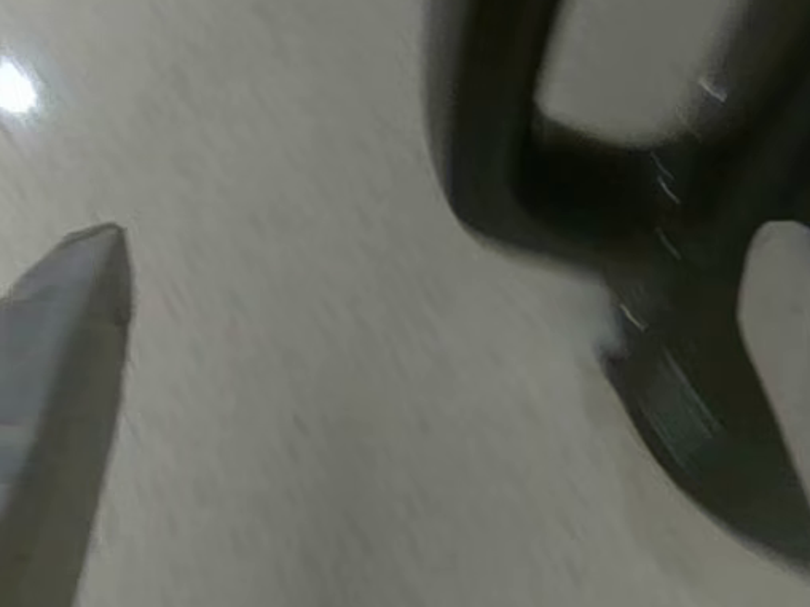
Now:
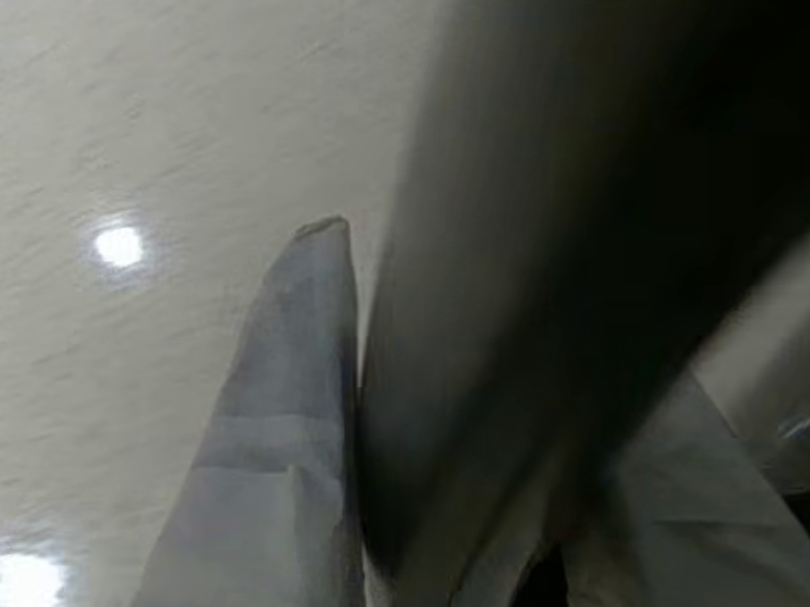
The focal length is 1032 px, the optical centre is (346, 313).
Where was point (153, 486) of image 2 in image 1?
[222, 163]
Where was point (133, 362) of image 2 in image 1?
[191, 64]
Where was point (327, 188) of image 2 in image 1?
out of view
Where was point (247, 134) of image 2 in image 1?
out of view
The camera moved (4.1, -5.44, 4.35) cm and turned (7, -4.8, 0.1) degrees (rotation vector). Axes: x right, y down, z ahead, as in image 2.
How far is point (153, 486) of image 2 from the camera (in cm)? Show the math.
Same point in image 1: (222, 163)
Lens distortion: small
Without the rotation = (222, 163) rotated by (-7, 4.8, -0.1) degrees = (310, 291)
Disparity in y = 291 - 486 = -195 px
Pixels from centre = 291 - 313 = -22 px
Depth = (focal length · move down - pixels from centre · move ahead) / disparity = (1032 · (-5.44) - (-22) · 4.35) / (-195) = (-5614.08 - (-95.7)) / (-195) = -5518.38 / (-195) = 28.3 cm
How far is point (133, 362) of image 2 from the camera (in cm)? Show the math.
Same point in image 1: (191, 64)
Lens distortion: small
Without the rotation = (191, 64) rotated by (-7, 4.8, -0.1) degrees = (281, 196)
Disparity in y = 196 - 362 = -166 px
Pixels from centre = 196 - 313 = -117 px
Depth = (focal length · move down - pixels from centre · move ahead) / disparity = (1032 · (-5.44) - (-117) · 4.35) / (-166) = (-5614.08 - (-508.95)) / (-166) = -5105.13 / (-166) = 30.8 cm
